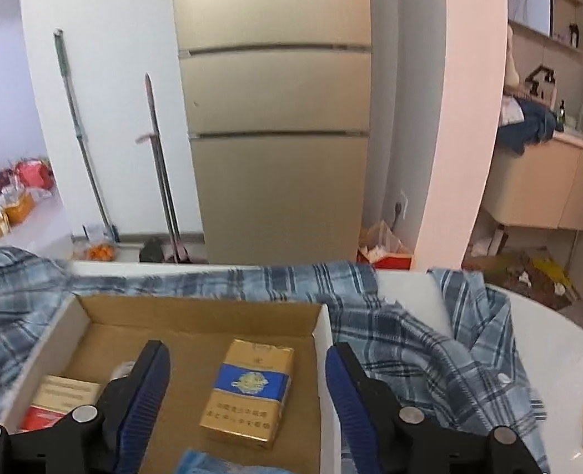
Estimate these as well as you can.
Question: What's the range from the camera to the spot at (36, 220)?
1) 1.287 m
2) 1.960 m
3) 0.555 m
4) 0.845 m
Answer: 2

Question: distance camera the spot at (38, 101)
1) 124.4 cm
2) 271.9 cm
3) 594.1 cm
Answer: 1

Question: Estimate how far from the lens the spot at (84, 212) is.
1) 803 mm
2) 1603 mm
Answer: 2

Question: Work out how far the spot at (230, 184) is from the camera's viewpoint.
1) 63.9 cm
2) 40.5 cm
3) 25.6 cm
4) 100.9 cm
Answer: 4

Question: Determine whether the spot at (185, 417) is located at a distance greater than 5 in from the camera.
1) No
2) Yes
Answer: 2

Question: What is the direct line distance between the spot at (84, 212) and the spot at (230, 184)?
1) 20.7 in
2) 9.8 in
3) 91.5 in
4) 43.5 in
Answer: 4

